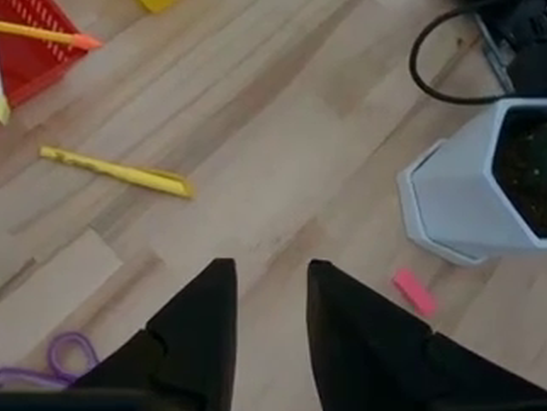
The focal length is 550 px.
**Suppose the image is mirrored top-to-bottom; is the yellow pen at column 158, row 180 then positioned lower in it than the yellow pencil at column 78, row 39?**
No.

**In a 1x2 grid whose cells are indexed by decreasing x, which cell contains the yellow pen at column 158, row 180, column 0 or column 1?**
Column 1.

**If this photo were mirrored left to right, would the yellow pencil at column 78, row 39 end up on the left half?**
No.

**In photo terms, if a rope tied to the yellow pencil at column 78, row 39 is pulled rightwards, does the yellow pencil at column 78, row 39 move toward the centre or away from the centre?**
Toward the centre.

